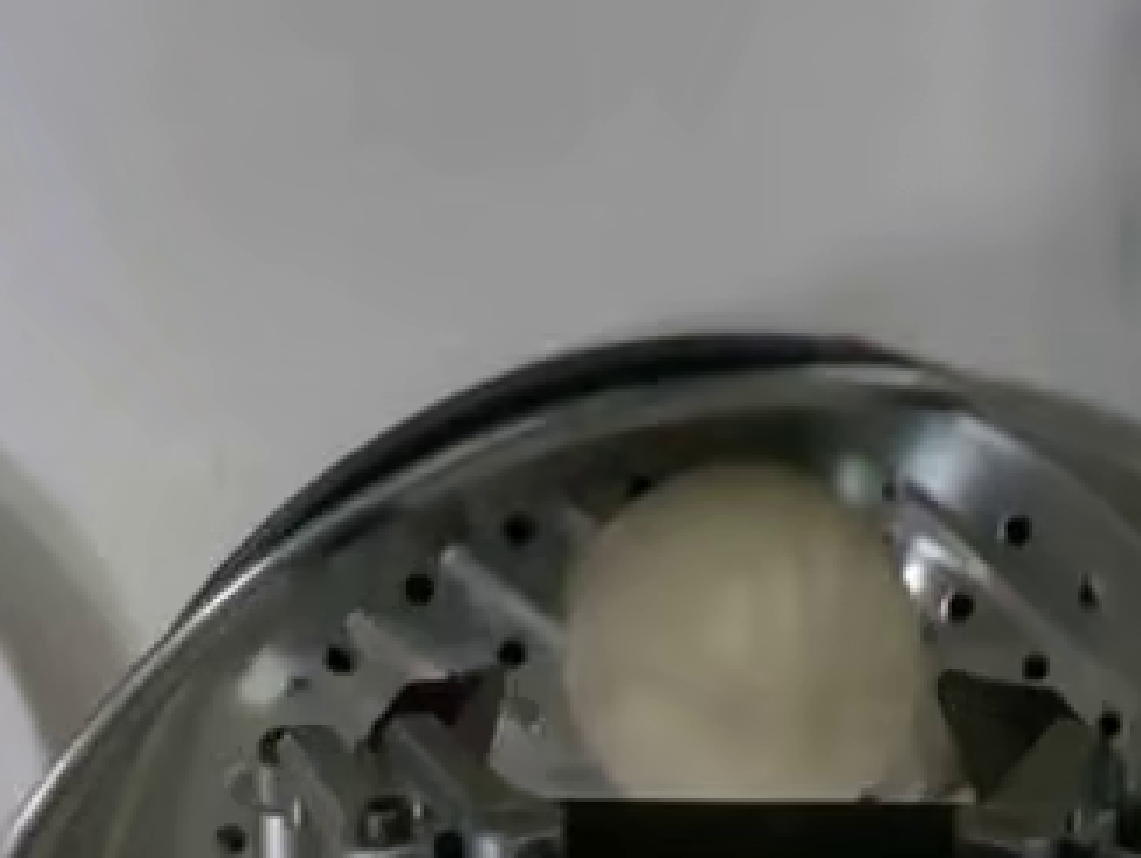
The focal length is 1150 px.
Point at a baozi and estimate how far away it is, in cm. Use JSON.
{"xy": [740, 614], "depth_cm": 21.4}
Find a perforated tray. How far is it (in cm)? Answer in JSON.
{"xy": [1079, 597], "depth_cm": 27.3}
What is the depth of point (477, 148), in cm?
37.7
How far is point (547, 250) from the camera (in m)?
0.384
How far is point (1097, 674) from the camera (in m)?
0.275
